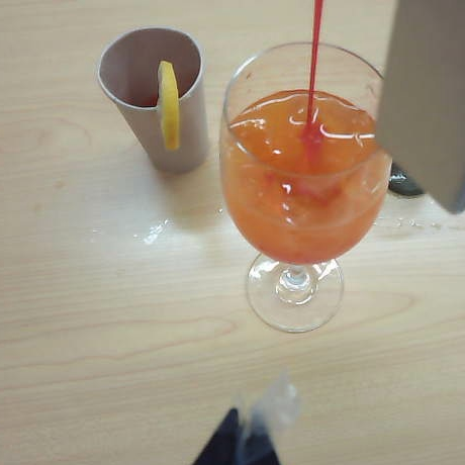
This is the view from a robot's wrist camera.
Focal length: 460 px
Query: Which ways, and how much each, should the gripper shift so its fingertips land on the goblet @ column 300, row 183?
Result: 1.3cm right / 1.7cm up / 9.5cm forward
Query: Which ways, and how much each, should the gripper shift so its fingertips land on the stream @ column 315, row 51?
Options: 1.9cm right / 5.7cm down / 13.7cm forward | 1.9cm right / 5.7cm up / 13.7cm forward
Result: 1.9cm right / 5.7cm up / 13.7cm forward
